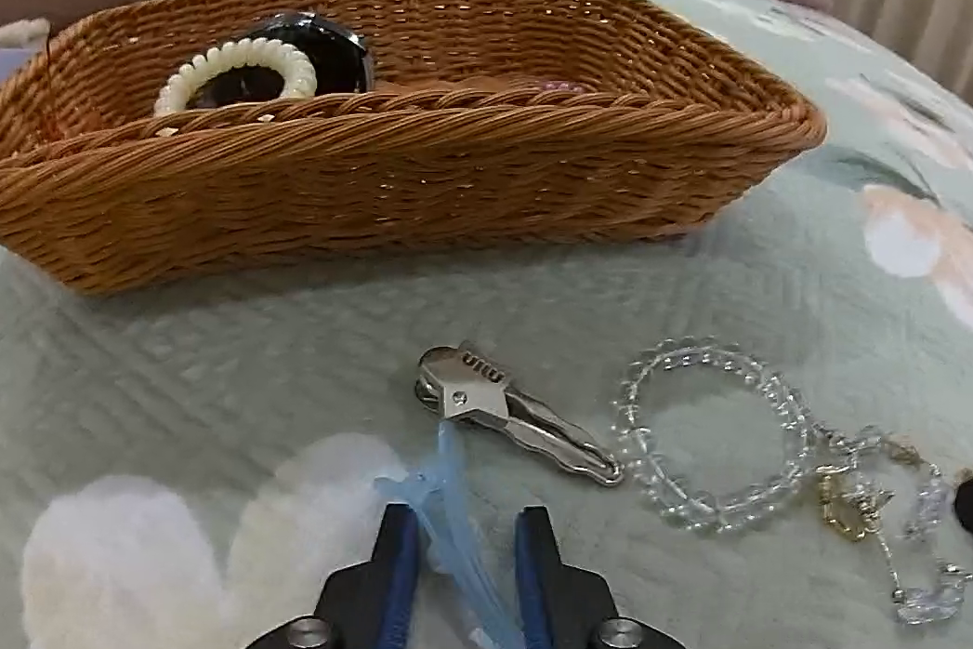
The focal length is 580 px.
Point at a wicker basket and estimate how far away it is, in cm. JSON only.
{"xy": [62, 168], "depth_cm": 9.5}
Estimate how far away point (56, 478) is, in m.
0.115
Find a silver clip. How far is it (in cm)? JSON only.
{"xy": [465, 387], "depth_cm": 13.3}
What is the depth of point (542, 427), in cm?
13.7
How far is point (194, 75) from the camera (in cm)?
15.2
